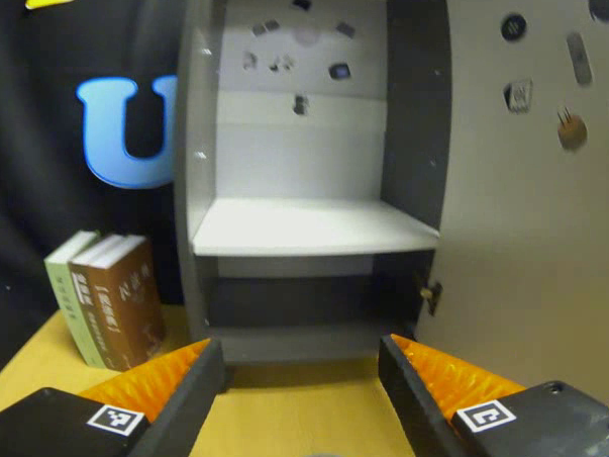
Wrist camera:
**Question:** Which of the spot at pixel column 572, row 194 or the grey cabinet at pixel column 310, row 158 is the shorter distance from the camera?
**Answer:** spot at pixel column 572, row 194

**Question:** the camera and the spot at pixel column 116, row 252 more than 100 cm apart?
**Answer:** no

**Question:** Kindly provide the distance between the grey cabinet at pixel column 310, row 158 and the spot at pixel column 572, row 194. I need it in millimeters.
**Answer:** 522

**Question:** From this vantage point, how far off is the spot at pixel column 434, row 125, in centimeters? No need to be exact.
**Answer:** 47

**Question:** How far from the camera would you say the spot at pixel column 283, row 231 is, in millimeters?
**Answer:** 448

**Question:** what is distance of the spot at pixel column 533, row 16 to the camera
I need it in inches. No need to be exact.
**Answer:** 8

